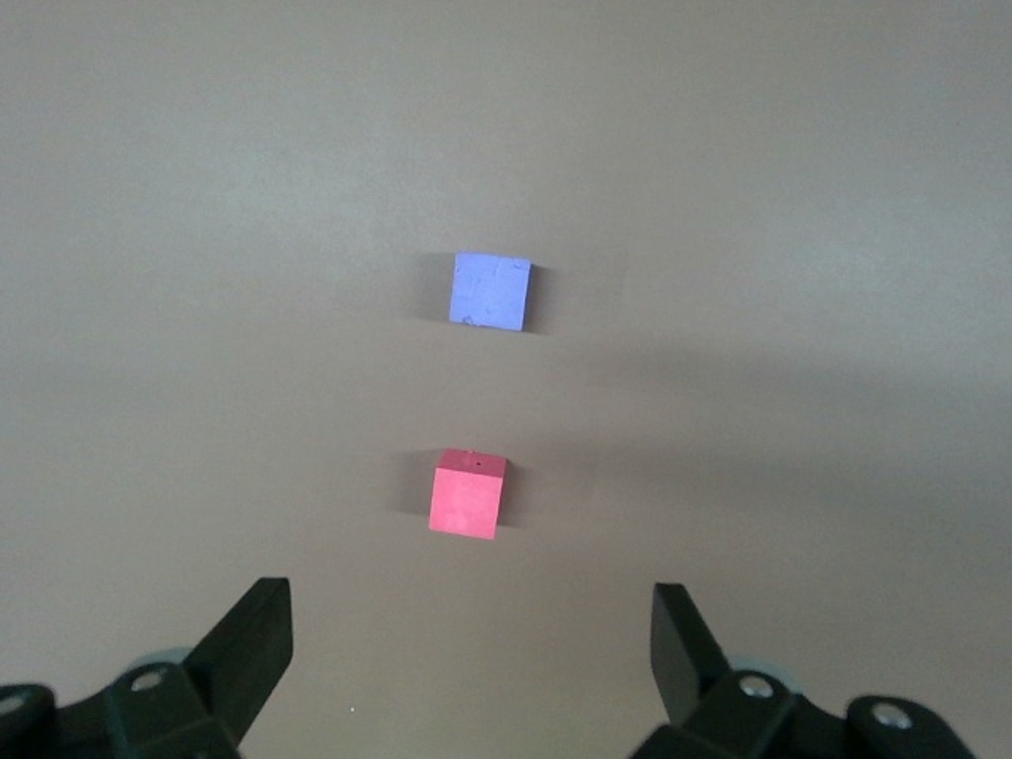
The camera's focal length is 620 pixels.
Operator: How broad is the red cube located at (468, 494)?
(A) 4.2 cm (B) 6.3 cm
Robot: (B) 6.3 cm
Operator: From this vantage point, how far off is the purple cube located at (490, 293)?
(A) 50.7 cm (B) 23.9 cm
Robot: (A) 50.7 cm
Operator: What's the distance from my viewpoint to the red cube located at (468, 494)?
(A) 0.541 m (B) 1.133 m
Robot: (A) 0.541 m
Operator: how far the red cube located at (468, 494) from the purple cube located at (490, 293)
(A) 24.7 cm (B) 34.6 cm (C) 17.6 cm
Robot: (C) 17.6 cm
